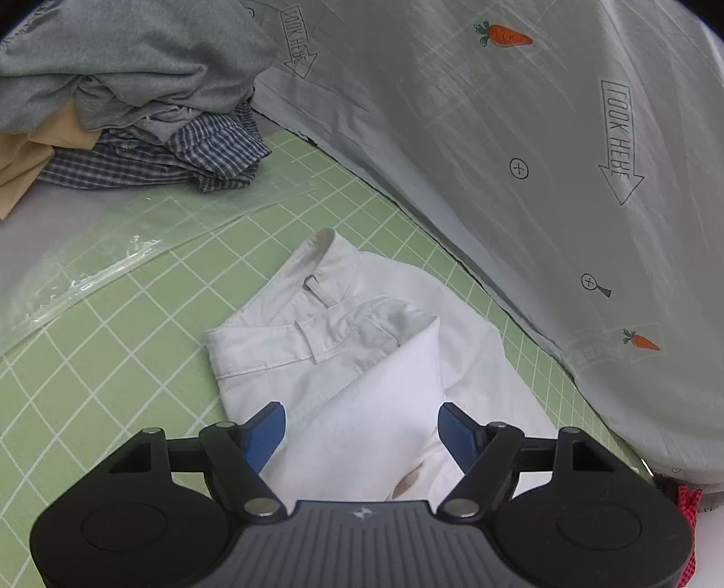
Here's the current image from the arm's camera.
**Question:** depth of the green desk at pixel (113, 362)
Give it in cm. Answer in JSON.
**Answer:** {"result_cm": 21.0}

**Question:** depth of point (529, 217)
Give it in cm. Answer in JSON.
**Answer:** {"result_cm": 40.2}

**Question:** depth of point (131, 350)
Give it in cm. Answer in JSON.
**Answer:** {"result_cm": 22.2}

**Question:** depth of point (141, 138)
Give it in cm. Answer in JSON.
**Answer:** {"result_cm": 23.8}

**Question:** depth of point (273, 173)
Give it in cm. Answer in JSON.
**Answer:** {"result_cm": 38.4}

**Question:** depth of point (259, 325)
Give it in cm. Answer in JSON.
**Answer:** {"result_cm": 27.4}

